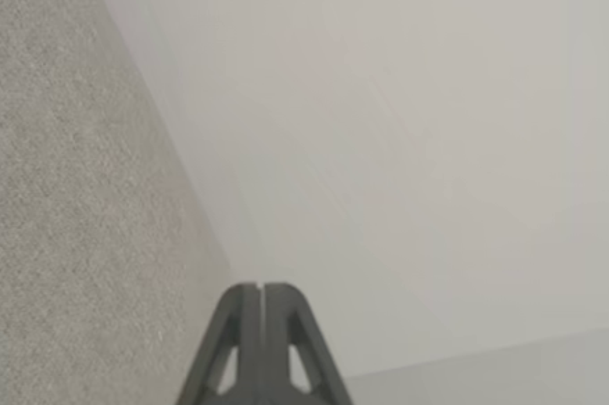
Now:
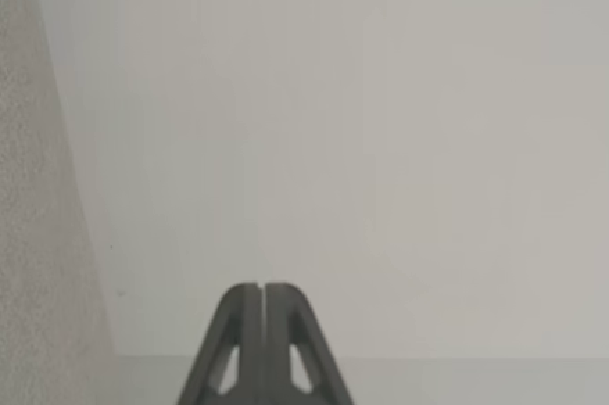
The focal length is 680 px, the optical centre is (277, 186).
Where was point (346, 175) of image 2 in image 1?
[472, 165]
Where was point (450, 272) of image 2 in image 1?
[608, 237]
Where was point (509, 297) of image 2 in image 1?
out of view
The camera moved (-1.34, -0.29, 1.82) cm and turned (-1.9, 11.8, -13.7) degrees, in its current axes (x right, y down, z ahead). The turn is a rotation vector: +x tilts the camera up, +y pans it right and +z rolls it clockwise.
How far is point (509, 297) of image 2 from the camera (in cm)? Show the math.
In image 1: out of view, so can't triangulate
Estimated depth ≈ 72.4 cm
